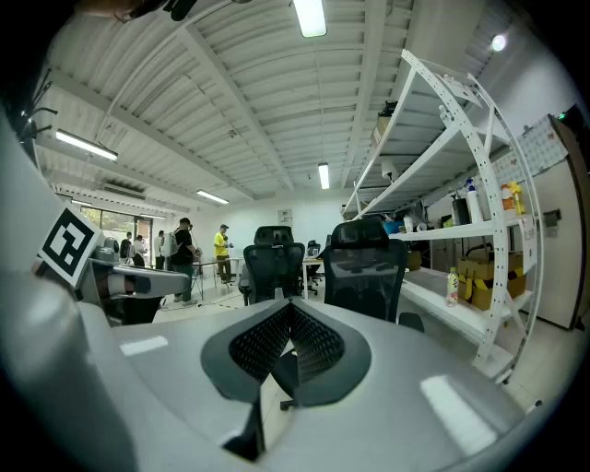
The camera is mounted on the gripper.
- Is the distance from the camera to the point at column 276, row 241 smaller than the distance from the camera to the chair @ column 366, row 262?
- no
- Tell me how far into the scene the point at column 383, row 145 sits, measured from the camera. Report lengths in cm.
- It's 94.3cm away.
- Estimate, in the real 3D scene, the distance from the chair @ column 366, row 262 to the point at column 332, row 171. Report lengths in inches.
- Somewhere around 121.9in.
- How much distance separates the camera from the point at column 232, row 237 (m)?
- About 4.284m from the camera.
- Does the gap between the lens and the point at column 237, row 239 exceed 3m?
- yes
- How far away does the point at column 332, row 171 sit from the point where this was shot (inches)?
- Roughly 127.4in from the viewpoint.
